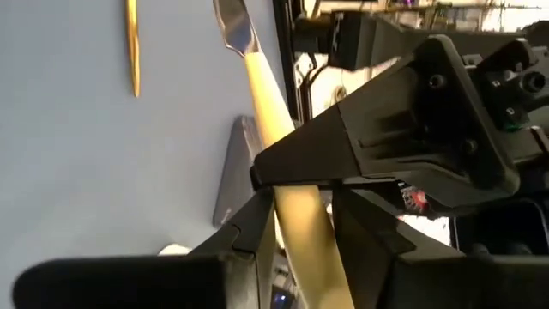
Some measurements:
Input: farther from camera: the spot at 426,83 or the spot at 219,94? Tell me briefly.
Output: Farther: the spot at 219,94
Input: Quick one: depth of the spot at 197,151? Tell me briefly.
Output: The spot at 197,151 sits about 354 millimeters away.
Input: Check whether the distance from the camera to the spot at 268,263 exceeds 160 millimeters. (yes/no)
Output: No
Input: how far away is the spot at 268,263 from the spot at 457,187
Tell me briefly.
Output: Somewhere around 70 millimeters.
